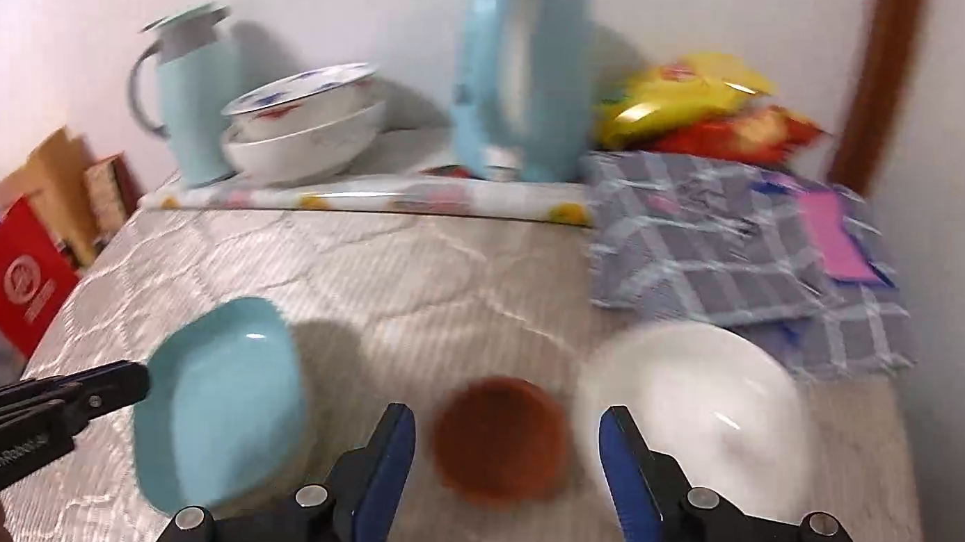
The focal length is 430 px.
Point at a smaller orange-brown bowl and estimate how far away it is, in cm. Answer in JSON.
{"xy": [500, 435], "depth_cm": 22.6}
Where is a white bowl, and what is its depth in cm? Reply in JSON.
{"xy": [709, 401], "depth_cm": 21.8}
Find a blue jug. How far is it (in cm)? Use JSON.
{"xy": [524, 78], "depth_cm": 31.8}
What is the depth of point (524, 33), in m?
0.288
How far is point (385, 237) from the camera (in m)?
0.364
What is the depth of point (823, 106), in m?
0.402
